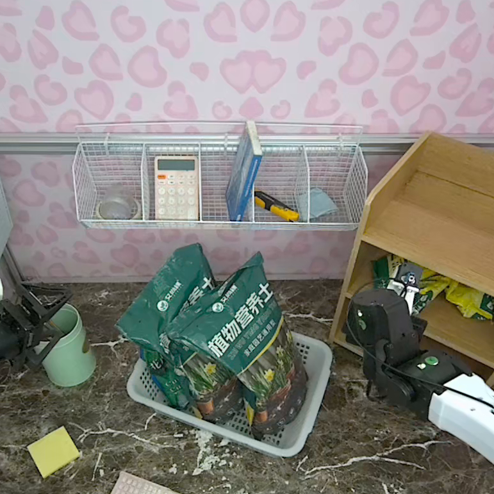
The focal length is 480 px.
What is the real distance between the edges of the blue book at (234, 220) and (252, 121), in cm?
18.5
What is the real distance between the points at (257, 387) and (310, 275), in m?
0.503
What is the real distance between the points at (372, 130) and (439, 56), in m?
0.166
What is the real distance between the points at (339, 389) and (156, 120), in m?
0.671
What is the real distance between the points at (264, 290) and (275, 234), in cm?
33.6
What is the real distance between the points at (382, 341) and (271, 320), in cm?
28.5
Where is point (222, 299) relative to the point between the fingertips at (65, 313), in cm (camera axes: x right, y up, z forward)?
25.1, 2.5, 7.4
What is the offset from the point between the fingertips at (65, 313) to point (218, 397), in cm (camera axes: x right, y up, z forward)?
24.3, -15.4, 11.9
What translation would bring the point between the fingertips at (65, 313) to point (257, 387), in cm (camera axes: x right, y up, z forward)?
31.3, -12.9, 7.2
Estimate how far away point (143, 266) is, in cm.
124.8
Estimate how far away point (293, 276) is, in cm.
124.5
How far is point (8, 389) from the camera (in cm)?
103.3
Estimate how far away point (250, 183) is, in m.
0.888
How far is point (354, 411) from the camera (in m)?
0.987
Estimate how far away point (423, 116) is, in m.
0.954
